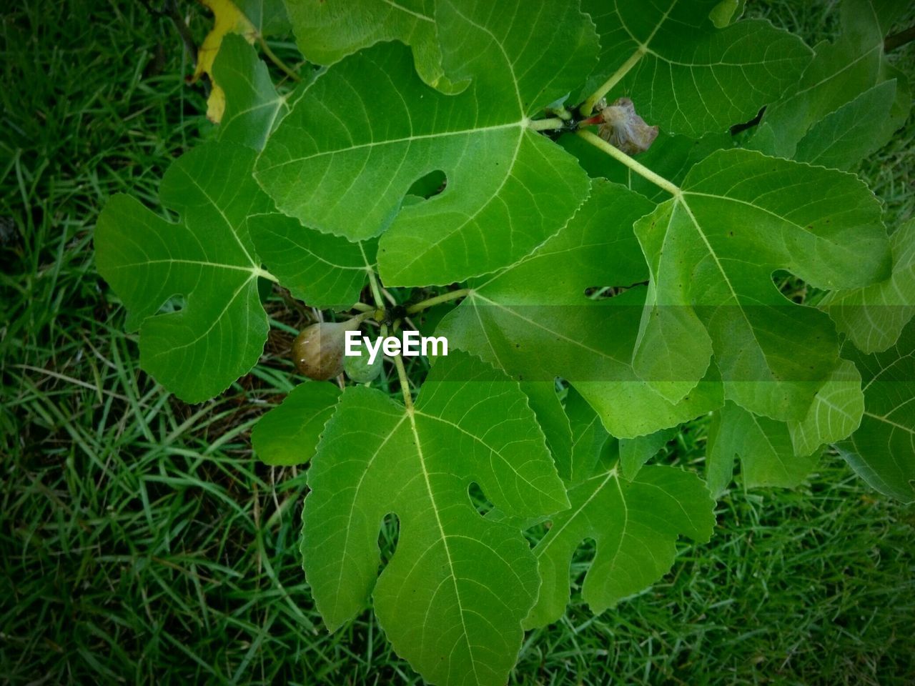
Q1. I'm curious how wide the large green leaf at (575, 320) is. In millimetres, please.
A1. About 138 mm

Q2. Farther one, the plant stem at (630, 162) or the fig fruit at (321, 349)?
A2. The fig fruit

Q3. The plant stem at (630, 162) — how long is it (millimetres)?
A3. About 68 mm

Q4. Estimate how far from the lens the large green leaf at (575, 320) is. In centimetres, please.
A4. About 60.9 cm

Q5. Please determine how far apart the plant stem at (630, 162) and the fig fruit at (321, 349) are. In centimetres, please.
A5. About 24.1 cm

